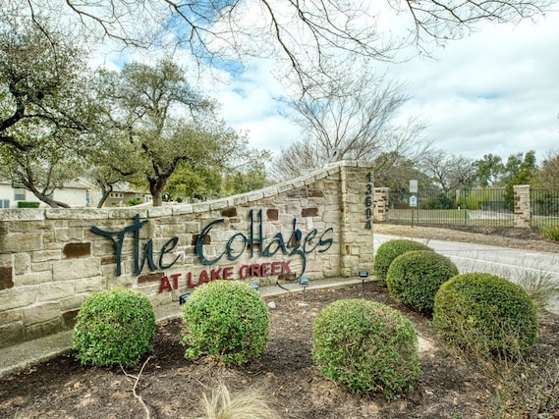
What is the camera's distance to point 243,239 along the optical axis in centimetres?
545

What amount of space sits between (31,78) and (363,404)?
412 inches

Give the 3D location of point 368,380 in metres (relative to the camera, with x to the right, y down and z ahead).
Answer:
(0.63, 1.20, 2.50)

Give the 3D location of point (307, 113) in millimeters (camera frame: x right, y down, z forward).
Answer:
(1484, -5207, 19224)

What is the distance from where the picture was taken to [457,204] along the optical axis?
29202 millimetres

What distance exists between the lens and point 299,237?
19.9ft

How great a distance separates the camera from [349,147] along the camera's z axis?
64.6ft

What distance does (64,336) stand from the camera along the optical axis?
3565 millimetres

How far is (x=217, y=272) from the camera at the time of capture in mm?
5157

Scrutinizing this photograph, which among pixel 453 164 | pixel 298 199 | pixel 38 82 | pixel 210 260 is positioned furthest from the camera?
pixel 453 164

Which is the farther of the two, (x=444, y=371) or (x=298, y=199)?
(x=298, y=199)

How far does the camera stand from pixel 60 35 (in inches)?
357

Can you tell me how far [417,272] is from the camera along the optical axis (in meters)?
4.60

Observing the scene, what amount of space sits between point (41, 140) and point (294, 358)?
34.8ft

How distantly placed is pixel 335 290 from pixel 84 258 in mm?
3626

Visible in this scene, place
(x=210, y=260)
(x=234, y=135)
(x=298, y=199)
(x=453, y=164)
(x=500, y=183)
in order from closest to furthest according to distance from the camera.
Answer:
(x=210, y=260) < (x=298, y=199) < (x=234, y=135) < (x=453, y=164) < (x=500, y=183)

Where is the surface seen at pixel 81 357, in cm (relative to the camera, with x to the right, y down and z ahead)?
(-165, 123, 292)

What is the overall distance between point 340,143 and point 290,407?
18.2 m

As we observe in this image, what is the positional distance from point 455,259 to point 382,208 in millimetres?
12375

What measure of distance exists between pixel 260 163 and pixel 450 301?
20.0 meters

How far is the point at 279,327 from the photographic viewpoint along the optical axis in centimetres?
400

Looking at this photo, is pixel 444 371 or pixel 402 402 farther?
pixel 444 371

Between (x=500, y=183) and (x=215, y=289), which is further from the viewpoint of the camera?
(x=500, y=183)
